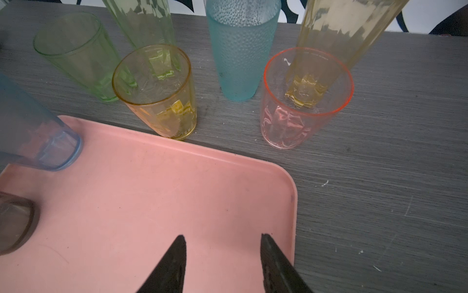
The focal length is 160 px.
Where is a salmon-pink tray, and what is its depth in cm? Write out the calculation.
Pixel: (145, 188)
Endpoints: (38, 204), (296, 204)
Span in the image = 296 - 38 = 258 px
Real span: about 32.4 cm
Depth = focal length * real span / span in the image = 160 * 32.4 / 258 = 20.1 cm
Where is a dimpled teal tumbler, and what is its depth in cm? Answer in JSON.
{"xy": [238, 66], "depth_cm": 20.0}
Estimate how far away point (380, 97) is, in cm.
25.5
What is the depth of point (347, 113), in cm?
24.7
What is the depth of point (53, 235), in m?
0.20
